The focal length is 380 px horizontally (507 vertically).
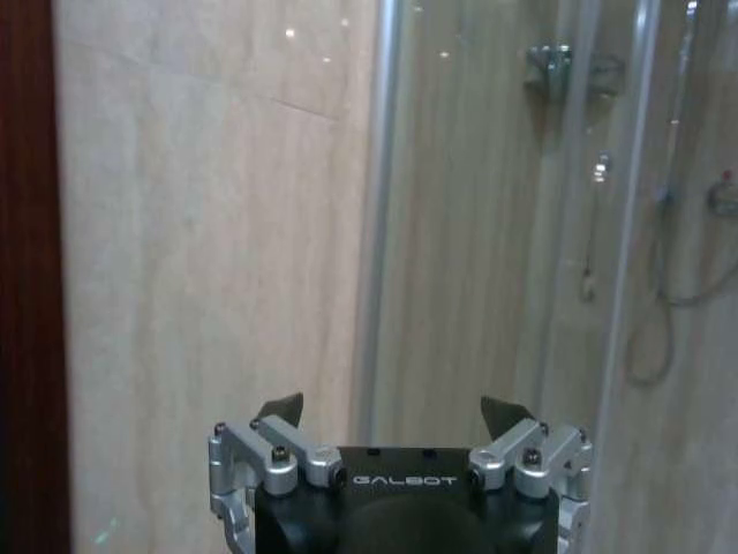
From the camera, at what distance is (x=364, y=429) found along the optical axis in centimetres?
82.8

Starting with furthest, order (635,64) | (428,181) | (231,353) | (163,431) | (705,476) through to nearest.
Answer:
1. (705,476)
2. (428,181)
3. (231,353)
4. (163,431)
5. (635,64)

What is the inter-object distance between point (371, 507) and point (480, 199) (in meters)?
0.579

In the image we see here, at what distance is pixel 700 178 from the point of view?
3.649 ft

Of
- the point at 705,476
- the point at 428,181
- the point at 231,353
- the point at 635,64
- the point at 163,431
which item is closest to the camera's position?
the point at 635,64

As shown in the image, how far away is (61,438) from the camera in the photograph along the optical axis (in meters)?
0.481

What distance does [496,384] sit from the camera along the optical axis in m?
0.624

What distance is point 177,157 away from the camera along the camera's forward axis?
0.548 meters

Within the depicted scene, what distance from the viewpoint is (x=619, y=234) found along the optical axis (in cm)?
51.7

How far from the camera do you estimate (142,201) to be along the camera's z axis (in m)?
0.525

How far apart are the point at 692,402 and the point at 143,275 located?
4.761ft

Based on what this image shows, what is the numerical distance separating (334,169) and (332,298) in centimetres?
19.7

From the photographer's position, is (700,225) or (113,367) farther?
(700,225)

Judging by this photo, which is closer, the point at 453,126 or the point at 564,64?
the point at 564,64

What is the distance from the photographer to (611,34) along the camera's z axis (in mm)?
509

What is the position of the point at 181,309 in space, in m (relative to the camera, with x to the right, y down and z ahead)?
(-0.300, 0.033, 0.578)

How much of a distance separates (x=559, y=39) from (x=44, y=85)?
67.6 centimetres

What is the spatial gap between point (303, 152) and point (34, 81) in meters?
0.370

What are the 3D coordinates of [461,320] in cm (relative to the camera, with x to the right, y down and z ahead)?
(15.5, 5.2, 66.8)

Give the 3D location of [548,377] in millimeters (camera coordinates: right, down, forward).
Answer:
(265, 110, 571)

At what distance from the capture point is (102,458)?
1.742ft

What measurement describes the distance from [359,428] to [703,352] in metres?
1.054
